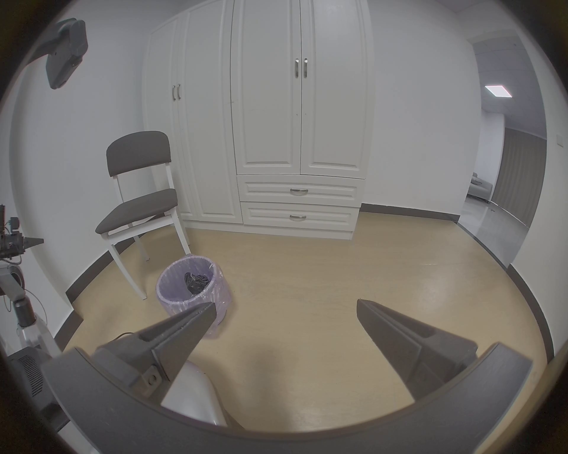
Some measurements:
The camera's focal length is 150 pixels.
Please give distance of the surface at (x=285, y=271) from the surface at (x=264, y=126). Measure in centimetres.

80.8 cm

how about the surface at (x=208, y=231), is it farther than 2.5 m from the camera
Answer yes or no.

no

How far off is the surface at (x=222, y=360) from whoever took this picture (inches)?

16.2 in

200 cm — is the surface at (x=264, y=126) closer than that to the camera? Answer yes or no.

yes

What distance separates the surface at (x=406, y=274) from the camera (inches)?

28.8 in

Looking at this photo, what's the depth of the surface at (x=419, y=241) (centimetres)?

100.5 cm

